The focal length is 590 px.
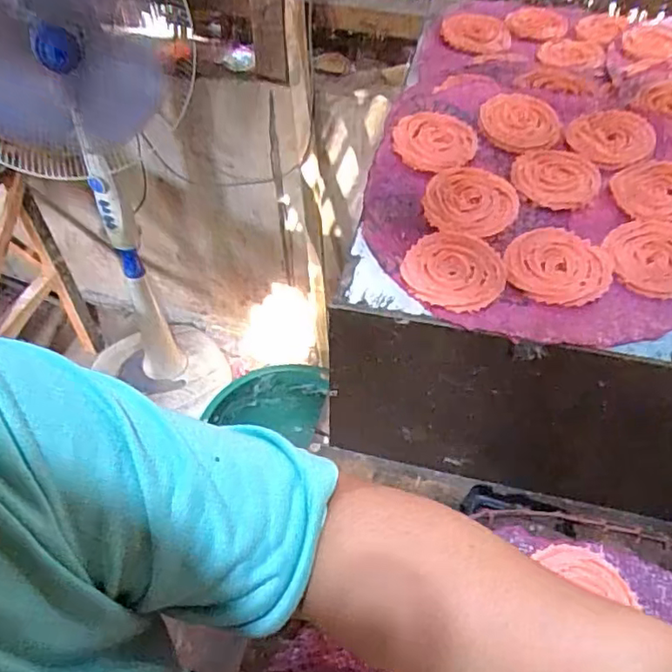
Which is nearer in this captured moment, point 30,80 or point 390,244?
point 390,244

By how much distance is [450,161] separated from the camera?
596 millimetres

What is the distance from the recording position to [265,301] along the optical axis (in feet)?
5.354

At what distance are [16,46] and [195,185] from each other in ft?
1.394

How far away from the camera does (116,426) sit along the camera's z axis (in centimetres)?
23.1

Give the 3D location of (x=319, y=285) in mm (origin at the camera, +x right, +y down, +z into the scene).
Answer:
(-38, -112, 1400)

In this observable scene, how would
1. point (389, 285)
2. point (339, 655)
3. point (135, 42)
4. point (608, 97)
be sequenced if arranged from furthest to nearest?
point (135, 42) → point (608, 97) → point (389, 285) → point (339, 655)

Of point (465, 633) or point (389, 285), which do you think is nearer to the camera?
point (465, 633)

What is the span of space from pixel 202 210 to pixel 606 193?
1048mm

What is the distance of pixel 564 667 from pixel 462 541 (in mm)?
64

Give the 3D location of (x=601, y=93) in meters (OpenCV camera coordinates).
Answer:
(0.286, -0.257, 0.677)

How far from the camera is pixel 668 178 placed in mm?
576

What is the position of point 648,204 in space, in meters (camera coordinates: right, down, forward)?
(0.283, -0.116, 0.557)

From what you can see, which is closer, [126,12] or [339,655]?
[339,655]

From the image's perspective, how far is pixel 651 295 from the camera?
0.504 meters

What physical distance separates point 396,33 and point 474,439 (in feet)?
2.710

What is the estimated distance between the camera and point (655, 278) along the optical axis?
1.677 feet

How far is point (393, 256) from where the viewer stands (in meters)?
0.529

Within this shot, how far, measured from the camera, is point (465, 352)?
49.8 cm

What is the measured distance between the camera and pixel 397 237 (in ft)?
1.777

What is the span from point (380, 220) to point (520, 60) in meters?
0.332

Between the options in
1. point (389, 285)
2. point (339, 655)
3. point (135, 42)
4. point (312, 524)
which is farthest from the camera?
point (135, 42)

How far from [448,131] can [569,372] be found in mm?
280
